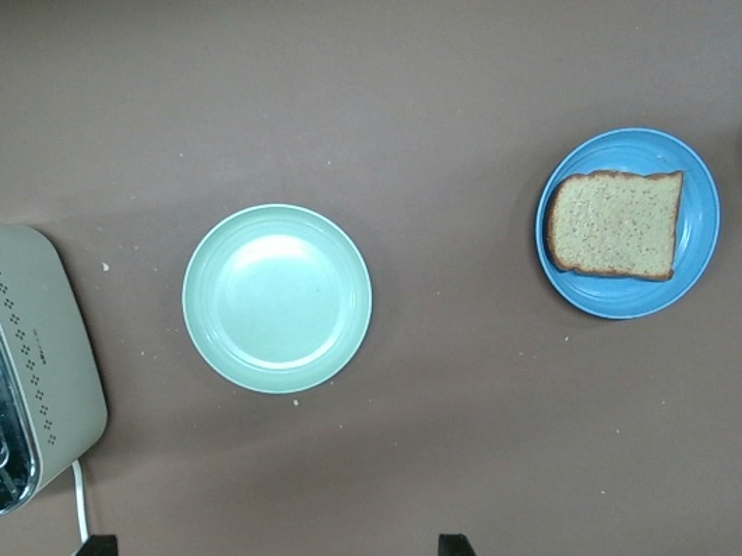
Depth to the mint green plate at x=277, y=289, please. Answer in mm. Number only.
583

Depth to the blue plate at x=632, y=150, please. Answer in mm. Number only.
566

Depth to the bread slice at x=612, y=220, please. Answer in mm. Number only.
559

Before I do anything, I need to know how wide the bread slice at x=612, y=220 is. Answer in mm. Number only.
132

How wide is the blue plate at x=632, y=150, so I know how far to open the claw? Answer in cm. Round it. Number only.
19

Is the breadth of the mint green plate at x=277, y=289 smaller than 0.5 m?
yes

